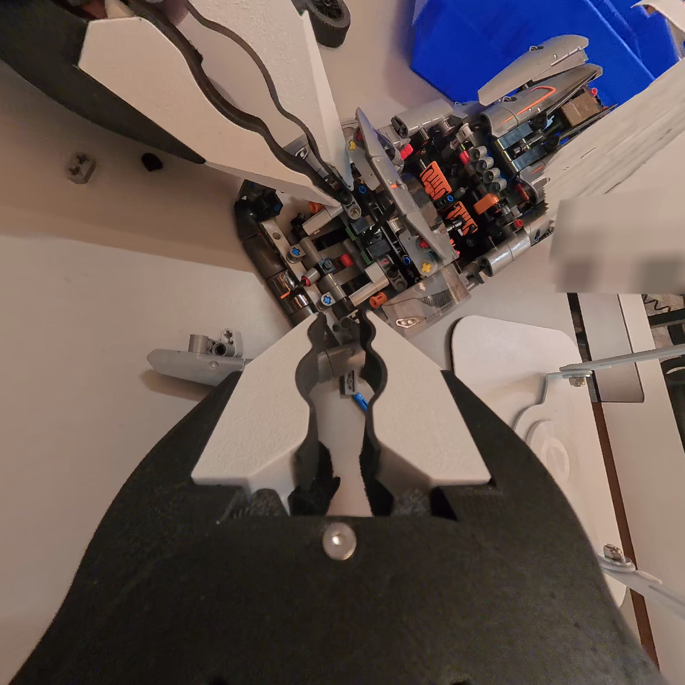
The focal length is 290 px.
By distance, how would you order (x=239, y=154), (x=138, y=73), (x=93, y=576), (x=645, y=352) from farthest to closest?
(x=645, y=352) > (x=239, y=154) > (x=138, y=73) > (x=93, y=576)

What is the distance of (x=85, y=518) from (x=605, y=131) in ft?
0.915

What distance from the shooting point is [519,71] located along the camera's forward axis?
197mm

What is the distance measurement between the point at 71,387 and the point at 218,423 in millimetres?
93

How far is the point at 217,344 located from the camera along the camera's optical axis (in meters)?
0.137

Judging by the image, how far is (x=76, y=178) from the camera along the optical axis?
13.6cm

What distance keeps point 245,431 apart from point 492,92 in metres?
0.256

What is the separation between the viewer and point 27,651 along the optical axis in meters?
0.100

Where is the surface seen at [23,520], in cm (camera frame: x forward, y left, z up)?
(10.6, 11.8, -6.6)

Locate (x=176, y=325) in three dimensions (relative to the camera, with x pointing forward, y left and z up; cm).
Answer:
(14.3, 8.3, 0.8)

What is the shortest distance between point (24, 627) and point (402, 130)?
281mm

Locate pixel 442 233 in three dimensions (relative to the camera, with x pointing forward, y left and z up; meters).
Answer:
(0.142, -0.049, 0.054)

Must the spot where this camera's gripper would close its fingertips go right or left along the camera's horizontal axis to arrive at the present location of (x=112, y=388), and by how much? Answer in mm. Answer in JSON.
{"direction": "left", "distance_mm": 102}

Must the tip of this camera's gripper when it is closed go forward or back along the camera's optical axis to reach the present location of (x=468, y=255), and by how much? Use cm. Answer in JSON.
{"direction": "forward", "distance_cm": 3.8}

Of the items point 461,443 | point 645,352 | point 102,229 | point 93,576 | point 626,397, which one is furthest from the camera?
point 626,397

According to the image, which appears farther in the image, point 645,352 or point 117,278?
point 645,352

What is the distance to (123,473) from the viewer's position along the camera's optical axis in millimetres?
121

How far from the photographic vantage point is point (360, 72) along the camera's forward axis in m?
0.244

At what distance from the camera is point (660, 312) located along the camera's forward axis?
1.323 m

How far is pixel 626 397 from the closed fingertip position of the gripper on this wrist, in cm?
35.3

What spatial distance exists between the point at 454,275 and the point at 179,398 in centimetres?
15.4

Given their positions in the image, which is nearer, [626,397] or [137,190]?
[137,190]

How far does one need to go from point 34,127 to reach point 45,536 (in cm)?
17.9

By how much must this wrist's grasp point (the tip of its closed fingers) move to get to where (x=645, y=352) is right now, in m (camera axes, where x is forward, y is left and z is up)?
(0.030, -0.192, -0.021)

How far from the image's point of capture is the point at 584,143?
13.4 cm

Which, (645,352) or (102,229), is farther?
(645,352)

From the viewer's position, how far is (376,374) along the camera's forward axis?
0.103m
